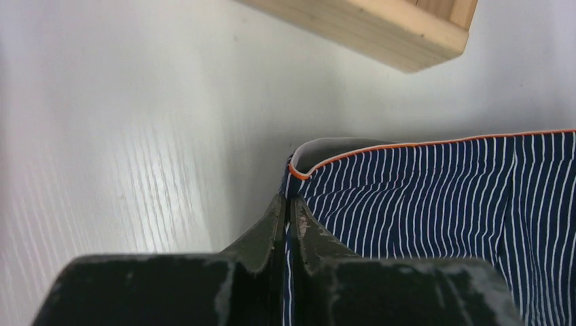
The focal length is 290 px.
The distance from the camera to the point at column 364, row 145 exceeds that to the point at column 180, row 75 by 3.2 cm.
The camera sees the point at column 439, row 176 at a depth of 23.1 cm.
The estimated depth of the point at column 24, row 287 from the camera is 17.8 cm.
The camera sees the point at column 140, row 197 at a depth of 19.0 cm.
Measured from the camera, the point at column 515, row 185 is 24.3 cm away.
